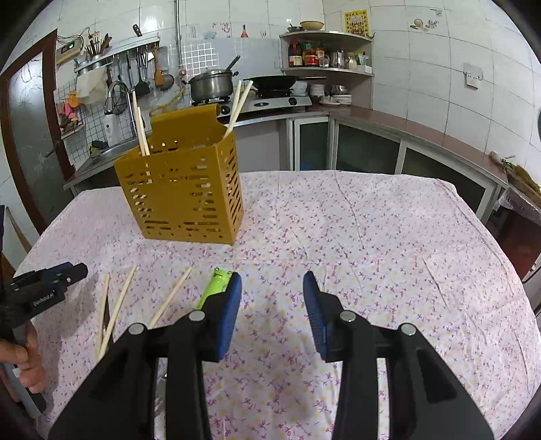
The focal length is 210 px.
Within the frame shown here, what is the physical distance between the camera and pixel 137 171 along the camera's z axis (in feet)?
0.69

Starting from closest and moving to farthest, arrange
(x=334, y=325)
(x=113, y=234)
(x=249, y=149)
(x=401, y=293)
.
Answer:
(x=334, y=325) → (x=401, y=293) → (x=113, y=234) → (x=249, y=149)

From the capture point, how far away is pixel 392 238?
0.25 meters

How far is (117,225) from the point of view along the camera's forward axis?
0.990 ft

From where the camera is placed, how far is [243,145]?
1.06 meters

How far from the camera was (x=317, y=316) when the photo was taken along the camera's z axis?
0.280ft

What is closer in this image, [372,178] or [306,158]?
[372,178]

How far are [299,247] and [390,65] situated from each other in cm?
170.0

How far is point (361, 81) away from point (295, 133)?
0.94 metres

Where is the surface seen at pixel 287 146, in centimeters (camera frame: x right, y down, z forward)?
(9.4, -44.3, 116.5)

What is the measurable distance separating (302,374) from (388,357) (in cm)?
10.3

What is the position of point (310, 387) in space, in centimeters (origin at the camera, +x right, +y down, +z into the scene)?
(3.2, 13.2, 12.6)

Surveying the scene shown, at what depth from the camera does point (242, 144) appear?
1.05 meters

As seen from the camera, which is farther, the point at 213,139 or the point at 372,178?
the point at 372,178

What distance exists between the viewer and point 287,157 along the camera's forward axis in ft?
3.98

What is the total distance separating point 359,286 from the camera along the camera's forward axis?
202 mm

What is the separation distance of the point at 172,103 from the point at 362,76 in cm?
149.9

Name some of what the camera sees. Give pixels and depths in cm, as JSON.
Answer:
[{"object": "green-handled utensil", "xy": [216, 282], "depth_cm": 20.7}, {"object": "mustard-yellow slotted utensil holder", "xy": [184, 189], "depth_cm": 22.3}, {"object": "table", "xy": [372, 237], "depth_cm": 25.9}, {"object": "pot", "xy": [211, 84], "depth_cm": 89.3}]
